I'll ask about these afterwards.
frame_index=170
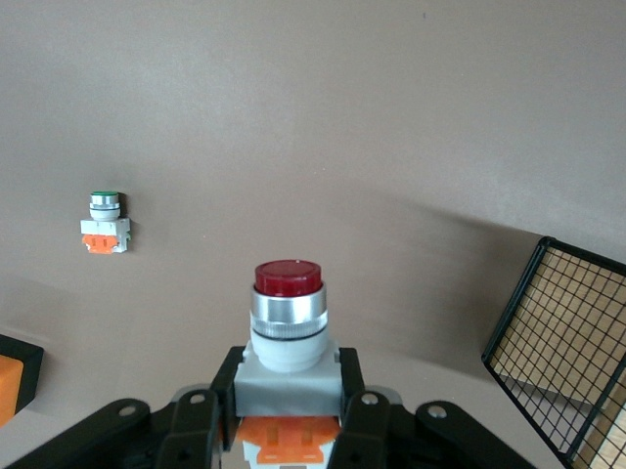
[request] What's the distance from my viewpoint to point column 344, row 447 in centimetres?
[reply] 8.7cm
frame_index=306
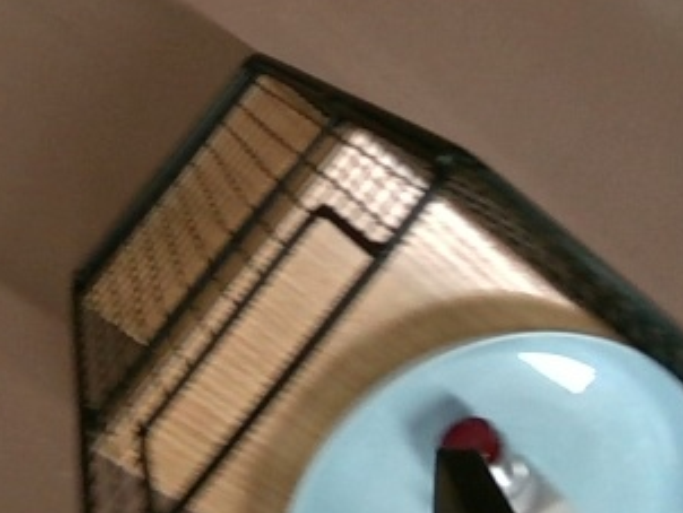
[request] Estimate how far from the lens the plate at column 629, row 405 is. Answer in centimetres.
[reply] 36.7cm
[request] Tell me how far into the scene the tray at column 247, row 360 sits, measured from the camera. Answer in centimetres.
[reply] 32.5cm
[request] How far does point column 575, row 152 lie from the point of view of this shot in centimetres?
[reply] 51.7cm
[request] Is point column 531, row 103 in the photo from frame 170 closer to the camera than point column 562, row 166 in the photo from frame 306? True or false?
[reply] True
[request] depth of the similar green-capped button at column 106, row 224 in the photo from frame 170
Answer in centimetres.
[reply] 38.5cm
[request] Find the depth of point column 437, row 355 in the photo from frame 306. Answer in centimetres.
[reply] 32.3cm
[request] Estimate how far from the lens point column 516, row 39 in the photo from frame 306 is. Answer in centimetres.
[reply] 48.5cm
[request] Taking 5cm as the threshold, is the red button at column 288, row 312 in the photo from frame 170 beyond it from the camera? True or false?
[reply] True
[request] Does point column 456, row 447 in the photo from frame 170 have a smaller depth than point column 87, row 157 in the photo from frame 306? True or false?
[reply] True
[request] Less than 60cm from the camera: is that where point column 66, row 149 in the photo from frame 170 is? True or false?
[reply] True
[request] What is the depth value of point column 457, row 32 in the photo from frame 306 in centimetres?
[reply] 47.4cm
